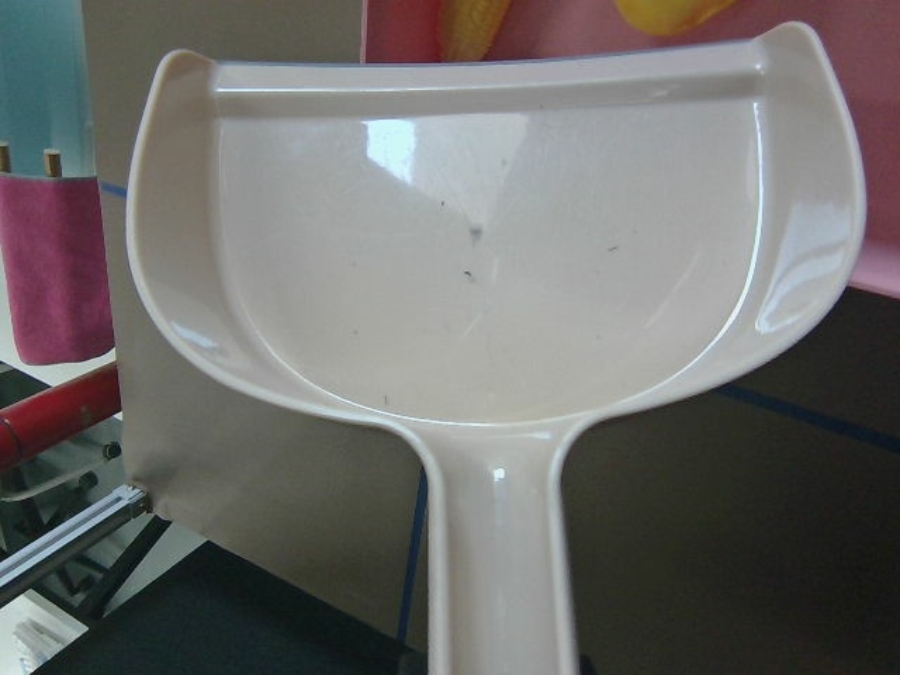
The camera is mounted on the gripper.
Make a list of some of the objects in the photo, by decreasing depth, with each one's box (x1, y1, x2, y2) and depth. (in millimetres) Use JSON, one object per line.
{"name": "red metal tube", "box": [0, 363, 121, 471], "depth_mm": 743}
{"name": "pink cloth", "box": [0, 174, 114, 364], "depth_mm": 707}
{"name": "pink cloth", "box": [364, 0, 900, 298], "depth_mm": 344}

